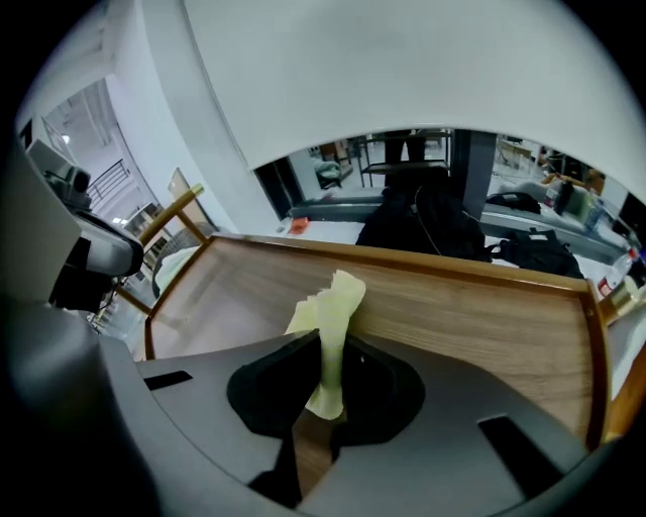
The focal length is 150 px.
Point (373, 190) closer than point (431, 310)? -> no
What's farther from the viewpoint: point (232, 248) or point (228, 135)? -> point (228, 135)
Tell me how far into the scene point (209, 170) sits, measured from the camera. A rough figure will do. -> about 499mm
Point (413, 163) is how far from the camera? A rough figure will do. -> about 1044mm
How far does point (209, 170) sit from point (232, 248)? A rough figure will do. -> about 536mm
